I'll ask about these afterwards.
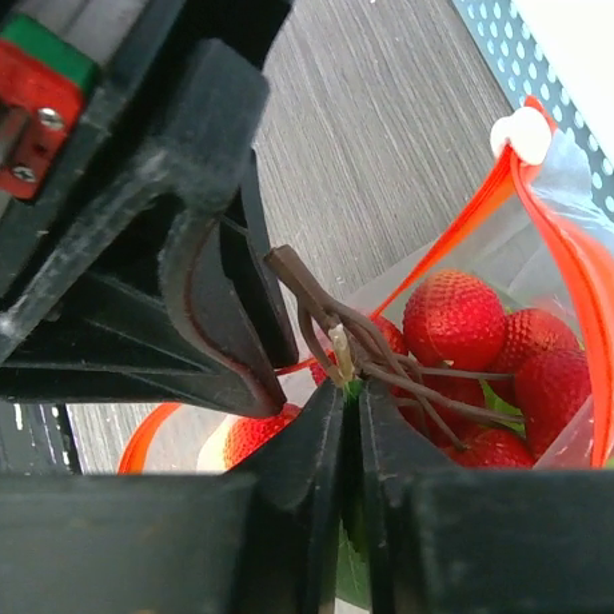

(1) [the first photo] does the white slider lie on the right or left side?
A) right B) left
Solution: A
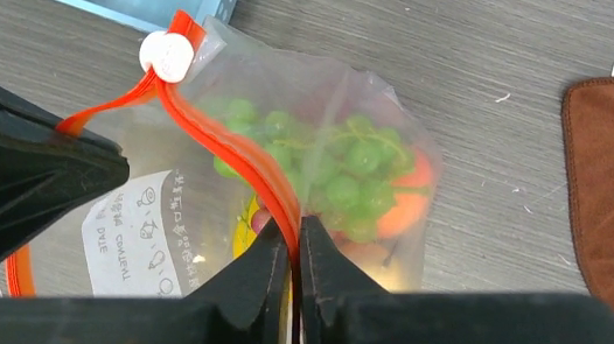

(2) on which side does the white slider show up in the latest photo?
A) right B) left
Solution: B
